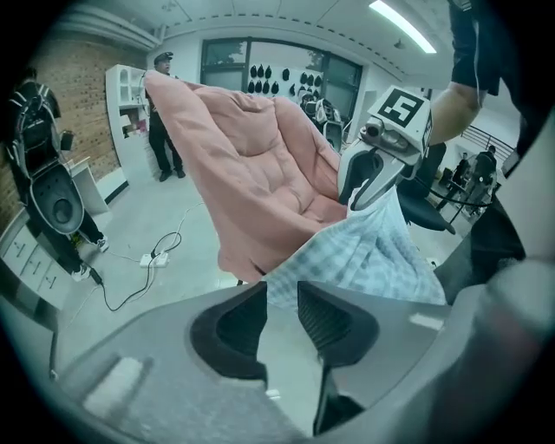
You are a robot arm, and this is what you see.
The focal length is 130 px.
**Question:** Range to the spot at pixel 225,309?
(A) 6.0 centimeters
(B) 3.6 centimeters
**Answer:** A

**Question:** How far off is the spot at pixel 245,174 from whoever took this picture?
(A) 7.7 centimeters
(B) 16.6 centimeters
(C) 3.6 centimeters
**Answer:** B

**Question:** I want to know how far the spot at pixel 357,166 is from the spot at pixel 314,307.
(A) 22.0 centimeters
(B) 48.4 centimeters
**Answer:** A

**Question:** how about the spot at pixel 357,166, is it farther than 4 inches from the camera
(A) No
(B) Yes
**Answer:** B

